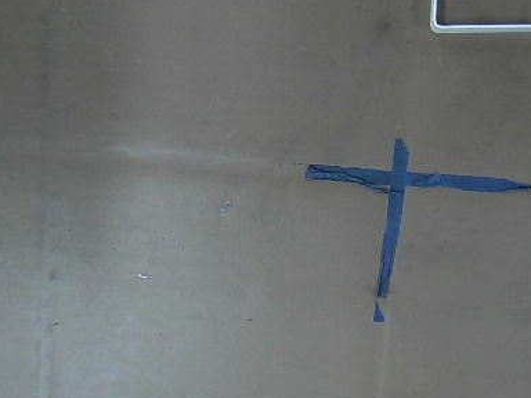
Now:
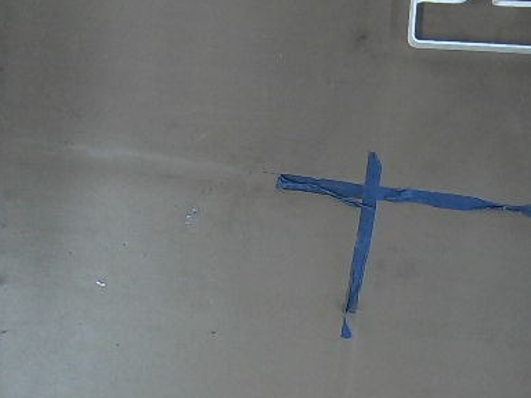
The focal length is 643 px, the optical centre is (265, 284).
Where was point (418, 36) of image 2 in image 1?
[440, 22]
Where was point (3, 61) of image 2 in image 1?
[45, 70]
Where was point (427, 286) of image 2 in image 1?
[459, 269]
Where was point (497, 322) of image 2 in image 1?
[530, 303]
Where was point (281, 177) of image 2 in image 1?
[310, 167]
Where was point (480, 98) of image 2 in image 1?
[506, 80]
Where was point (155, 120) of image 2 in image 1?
[188, 119]
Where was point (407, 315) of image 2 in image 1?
[439, 298]
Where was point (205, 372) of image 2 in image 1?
[244, 358]
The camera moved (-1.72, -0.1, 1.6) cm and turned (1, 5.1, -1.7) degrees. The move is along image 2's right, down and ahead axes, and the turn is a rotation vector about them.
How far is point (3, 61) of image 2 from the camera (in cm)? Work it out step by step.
Match in image 1: (45, 70)
Lens distortion: small
Without the rotation = (45, 70) rotated by (-1, -5.1, 1.7) degrees = (-13, 68)
Parallax in x = -13 - 3 = -16 px
Pixels from centre = -13 - 265 = -278 px
Depth = (focal length * move right - pixels from centre * move ahead) / parallax = (643 * (-1.72) - (-278) * 1.6) / (-16) = (-1105.96 - (-444.8)) / (-16) = -661.16 / (-16) = 41.3 cm
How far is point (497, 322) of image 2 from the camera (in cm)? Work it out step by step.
Match in image 1: (530, 303)
Lens distortion: small
Without the rotation = (530, 303) rotated by (-1, -5.1, 1.7) degrees = (465, 320)
Parallax in x = 465 - 497 = -32 px
Pixels from centre = 465 - 265 = 200 px
Depth = (focal length * move right - pixels from centre * move ahead) / parallax = (643 * (-1.72) - 200 * 1.6) / (-32) = (-1105.96 - 320) / (-32) = -1425.96 / (-32) = 44.6 cm
